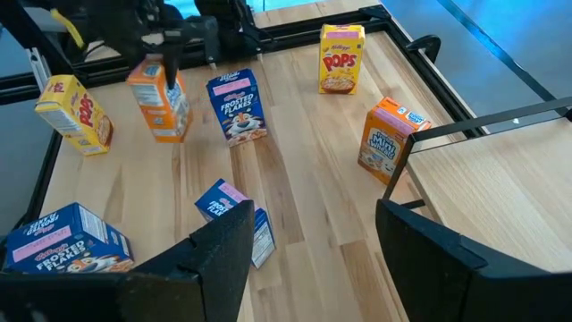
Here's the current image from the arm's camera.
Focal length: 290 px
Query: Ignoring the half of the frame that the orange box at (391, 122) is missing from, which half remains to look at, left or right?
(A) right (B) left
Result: A
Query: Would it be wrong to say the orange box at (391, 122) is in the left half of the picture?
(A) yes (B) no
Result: A
